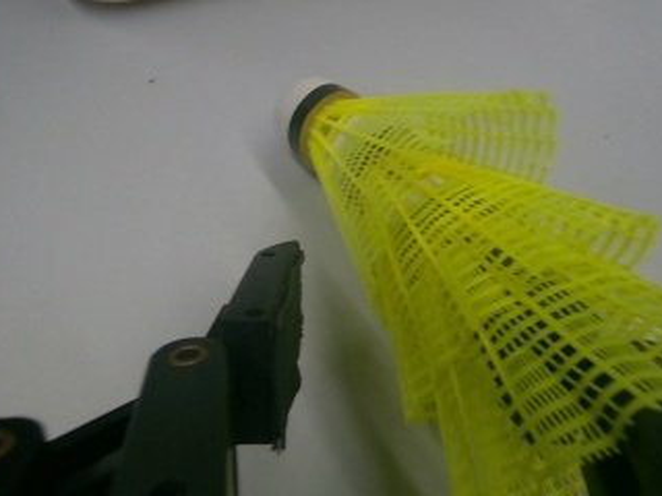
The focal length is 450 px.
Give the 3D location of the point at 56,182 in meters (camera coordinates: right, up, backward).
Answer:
(-0.087, 0.021, -0.146)

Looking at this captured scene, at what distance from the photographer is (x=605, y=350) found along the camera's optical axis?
0.192 ft

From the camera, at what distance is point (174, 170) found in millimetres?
150

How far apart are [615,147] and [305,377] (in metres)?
0.139

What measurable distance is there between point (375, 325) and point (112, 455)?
7.4 cm

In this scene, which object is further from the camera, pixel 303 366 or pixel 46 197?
pixel 46 197

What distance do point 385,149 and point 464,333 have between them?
0.144 ft

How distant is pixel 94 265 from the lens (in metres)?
0.131

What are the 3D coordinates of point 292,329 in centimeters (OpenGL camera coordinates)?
(-0.7, -1.6, -8.8)

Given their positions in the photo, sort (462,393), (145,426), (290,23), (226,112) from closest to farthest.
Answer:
(145,426) < (462,393) < (226,112) < (290,23)

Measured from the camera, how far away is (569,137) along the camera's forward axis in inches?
6.40

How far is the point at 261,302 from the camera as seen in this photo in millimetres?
76

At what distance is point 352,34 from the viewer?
0.625 ft

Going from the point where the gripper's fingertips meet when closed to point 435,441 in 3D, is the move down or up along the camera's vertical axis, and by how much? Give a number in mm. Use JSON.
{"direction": "down", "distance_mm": 39}

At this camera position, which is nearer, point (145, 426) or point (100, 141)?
point (145, 426)

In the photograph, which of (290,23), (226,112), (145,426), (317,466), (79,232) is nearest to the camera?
(145,426)

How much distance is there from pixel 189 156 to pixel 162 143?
11 millimetres

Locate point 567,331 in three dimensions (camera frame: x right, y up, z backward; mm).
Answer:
(33, -12, -61)

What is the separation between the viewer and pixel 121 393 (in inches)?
4.43

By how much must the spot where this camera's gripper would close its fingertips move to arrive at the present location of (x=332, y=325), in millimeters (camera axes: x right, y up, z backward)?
(-13, -13, -11)

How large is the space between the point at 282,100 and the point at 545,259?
0.090 meters

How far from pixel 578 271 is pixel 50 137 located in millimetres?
165

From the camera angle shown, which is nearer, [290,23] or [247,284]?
[247,284]

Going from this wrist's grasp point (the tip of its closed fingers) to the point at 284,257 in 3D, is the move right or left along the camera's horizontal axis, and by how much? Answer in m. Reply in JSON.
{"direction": "left", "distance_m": 0.023}

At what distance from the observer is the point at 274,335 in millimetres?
71

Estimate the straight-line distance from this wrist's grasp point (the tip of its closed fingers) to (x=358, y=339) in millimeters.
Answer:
20

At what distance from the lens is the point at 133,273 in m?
0.130
